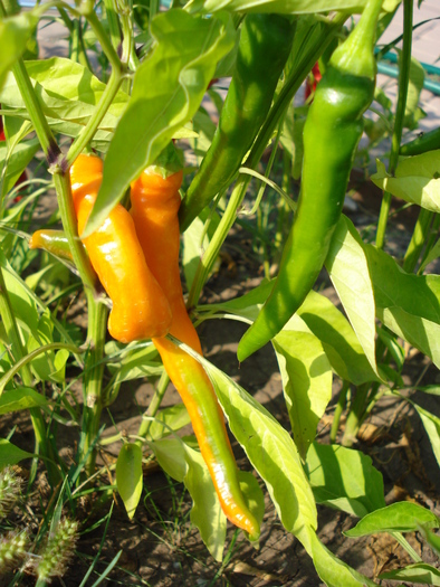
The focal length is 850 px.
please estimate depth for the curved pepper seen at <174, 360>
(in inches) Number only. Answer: 16.6
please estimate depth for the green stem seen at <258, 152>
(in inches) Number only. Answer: 15.3
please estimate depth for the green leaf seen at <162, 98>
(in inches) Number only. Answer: 11.7
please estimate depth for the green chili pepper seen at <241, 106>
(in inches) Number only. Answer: 13.9
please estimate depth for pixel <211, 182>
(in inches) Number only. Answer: 15.1
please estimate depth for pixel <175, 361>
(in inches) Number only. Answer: 16.6
